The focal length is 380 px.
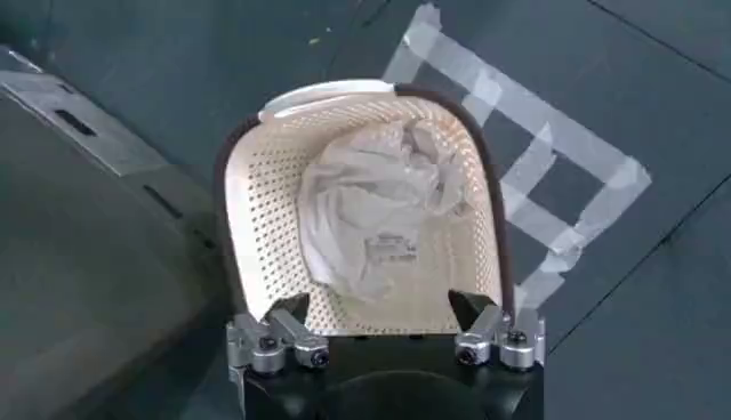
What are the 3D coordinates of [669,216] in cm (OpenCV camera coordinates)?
(34.9, 0.7, 42.5)

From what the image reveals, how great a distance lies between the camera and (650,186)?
42.3 centimetres

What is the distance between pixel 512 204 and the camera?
18.18 inches

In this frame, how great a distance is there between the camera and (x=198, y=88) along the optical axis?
22.46 inches

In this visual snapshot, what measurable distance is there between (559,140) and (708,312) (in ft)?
0.86

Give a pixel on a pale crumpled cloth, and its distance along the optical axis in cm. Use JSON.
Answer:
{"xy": [377, 210], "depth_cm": 45.4}

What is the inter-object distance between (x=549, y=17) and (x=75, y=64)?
0.71 m

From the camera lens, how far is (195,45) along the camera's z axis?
21.82 inches

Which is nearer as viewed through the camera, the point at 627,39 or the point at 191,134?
the point at 627,39

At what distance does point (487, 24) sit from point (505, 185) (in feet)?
0.62

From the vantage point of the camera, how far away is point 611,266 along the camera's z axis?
45.2 cm

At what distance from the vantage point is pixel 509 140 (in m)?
0.45

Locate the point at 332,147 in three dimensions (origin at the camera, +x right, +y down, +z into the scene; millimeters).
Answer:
(-35, -73, 439)

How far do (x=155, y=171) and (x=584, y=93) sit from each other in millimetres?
593

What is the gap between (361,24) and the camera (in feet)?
1.57

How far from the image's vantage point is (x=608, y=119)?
1.382 ft
